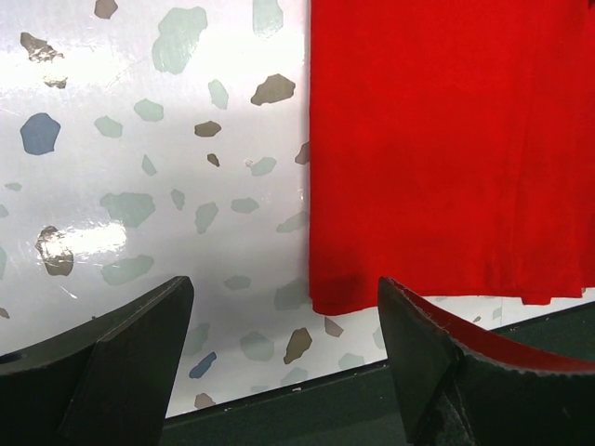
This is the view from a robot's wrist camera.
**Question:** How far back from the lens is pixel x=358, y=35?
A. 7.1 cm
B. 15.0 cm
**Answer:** B. 15.0 cm

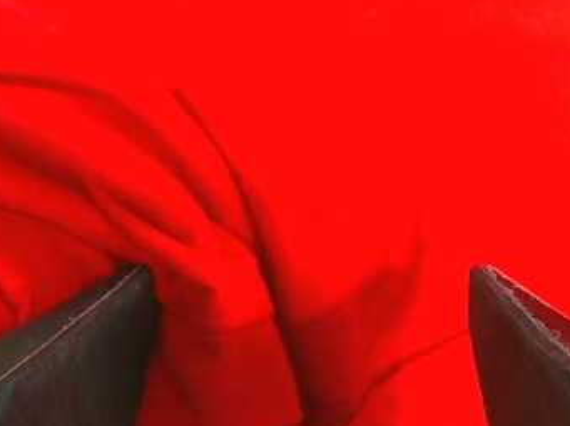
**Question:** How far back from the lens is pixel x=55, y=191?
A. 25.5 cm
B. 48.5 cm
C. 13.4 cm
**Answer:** C. 13.4 cm

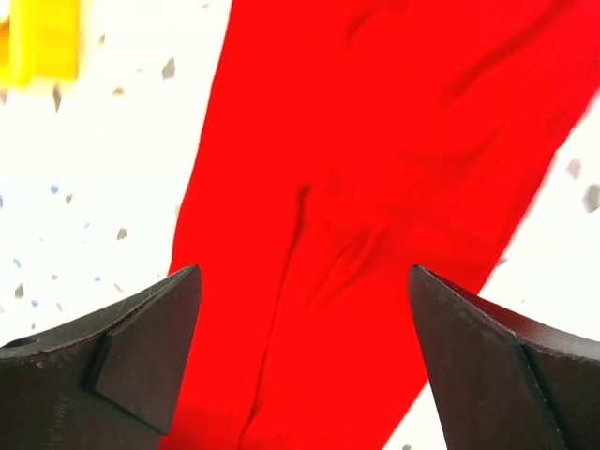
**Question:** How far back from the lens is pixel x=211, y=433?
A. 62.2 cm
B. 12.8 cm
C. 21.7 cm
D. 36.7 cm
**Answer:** D. 36.7 cm

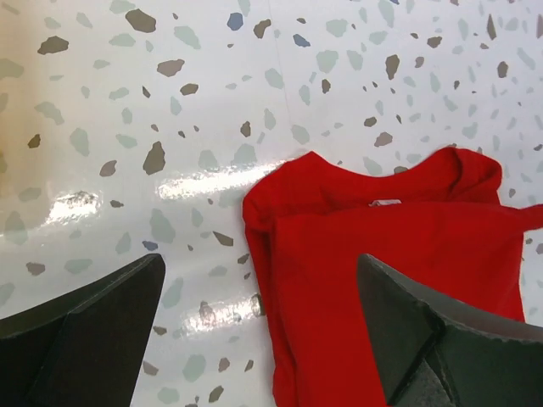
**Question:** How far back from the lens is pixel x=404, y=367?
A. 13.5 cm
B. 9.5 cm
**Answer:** B. 9.5 cm

